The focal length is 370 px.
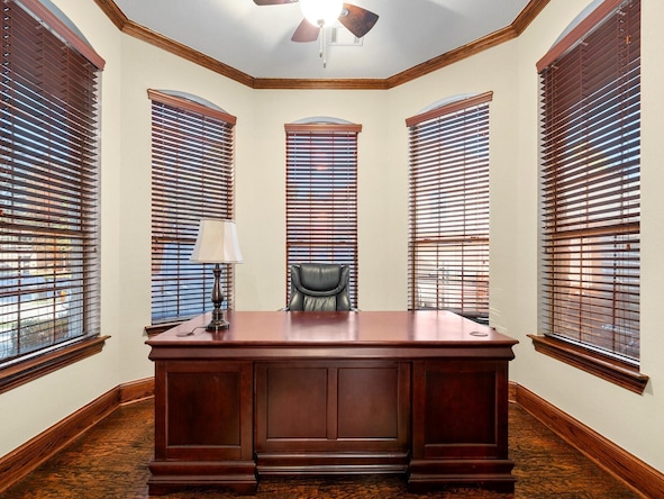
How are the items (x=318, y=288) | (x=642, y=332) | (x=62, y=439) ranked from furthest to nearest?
(x=318, y=288)
(x=62, y=439)
(x=642, y=332)

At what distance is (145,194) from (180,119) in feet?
2.64

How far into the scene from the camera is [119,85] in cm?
293

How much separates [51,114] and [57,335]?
1.41 metres

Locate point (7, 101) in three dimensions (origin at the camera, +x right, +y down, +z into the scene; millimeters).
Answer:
(-1736, -791, 1919)

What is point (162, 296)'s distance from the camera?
3.20 meters

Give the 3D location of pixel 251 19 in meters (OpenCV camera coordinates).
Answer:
(-0.65, -1.84, 2.89)

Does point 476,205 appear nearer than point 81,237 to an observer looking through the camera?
No

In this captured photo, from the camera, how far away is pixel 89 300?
265 cm

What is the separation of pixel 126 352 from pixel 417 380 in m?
2.35

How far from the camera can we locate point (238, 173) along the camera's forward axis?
12.5 feet

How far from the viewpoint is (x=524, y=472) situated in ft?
6.82

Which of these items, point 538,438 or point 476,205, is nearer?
point 538,438

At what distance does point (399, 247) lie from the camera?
387 cm

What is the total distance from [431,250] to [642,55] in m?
2.12

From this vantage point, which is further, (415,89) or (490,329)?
(415,89)

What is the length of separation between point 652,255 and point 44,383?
341cm

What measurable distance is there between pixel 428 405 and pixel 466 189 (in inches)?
84.3

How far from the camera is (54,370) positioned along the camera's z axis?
88.2 inches

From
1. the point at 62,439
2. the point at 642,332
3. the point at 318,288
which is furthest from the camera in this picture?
the point at 318,288

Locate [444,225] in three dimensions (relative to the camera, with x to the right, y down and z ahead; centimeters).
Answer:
(109, -24, 357)

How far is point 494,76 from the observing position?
3.18m

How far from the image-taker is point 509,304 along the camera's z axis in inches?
121
